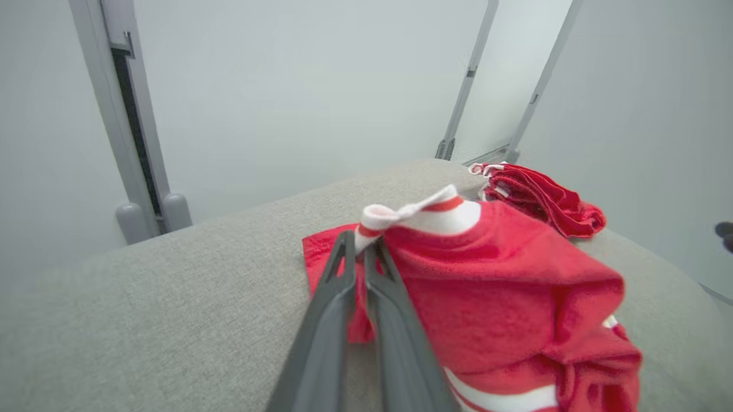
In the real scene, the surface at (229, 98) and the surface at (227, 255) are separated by 0.393 metres, point to point.
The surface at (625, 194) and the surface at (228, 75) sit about 1.182 metres from each other.
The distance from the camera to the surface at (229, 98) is 0.516 metres.
